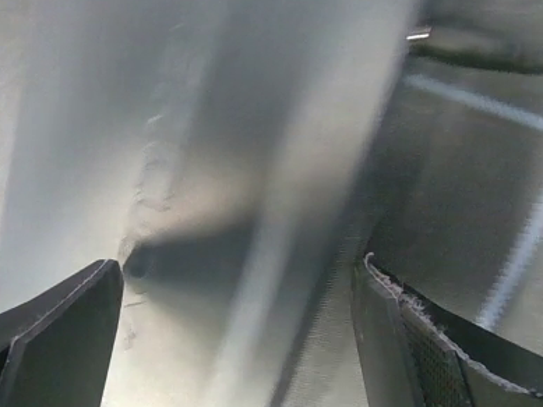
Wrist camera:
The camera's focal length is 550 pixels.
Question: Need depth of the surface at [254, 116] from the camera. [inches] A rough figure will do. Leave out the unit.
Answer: 5

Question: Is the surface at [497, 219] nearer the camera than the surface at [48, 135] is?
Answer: Yes.

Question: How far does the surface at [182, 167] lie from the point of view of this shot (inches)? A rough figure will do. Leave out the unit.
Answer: 6

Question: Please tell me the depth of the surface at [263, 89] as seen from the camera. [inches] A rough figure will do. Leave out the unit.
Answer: 5

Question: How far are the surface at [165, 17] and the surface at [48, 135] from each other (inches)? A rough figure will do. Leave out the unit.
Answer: 2

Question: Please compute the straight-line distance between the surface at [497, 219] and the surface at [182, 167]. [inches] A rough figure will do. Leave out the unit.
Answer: 3

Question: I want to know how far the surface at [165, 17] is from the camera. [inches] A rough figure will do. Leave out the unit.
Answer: 6

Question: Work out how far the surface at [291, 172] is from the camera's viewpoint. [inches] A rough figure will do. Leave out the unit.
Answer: 6

